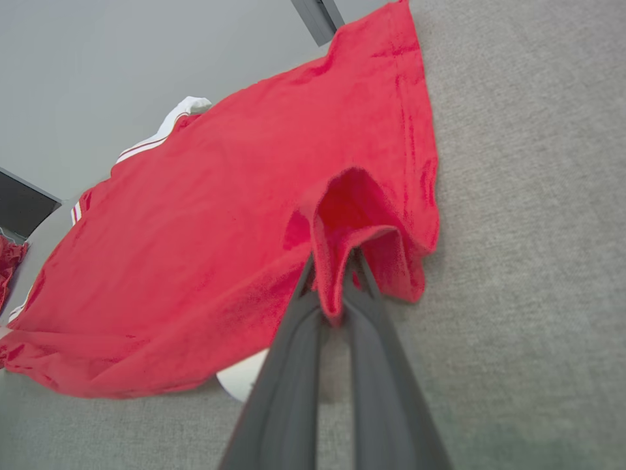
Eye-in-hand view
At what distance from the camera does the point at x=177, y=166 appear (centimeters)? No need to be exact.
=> Approximately 31 centimeters.
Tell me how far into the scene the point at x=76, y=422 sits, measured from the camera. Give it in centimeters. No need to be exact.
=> Approximately 22 centimeters.
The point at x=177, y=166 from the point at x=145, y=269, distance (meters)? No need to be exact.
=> Approximately 0.12 meters.
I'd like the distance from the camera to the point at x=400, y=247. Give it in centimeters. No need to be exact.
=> Approximately 12 centimeters.
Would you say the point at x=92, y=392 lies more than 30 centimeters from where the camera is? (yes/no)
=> No.
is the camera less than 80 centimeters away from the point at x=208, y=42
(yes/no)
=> Yes.
